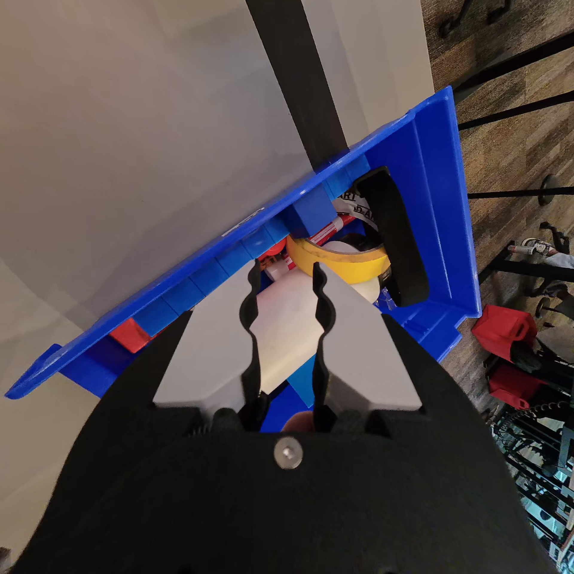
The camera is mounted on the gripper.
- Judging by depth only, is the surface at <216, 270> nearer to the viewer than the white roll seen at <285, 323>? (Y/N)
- Y
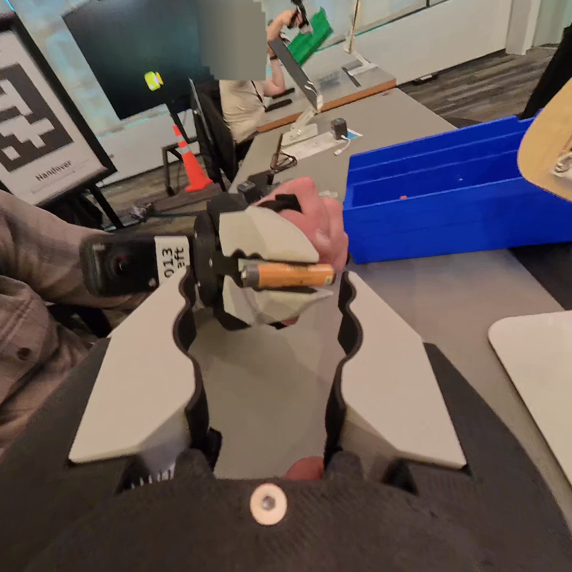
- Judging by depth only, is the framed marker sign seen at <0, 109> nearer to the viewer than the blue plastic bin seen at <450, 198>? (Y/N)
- N
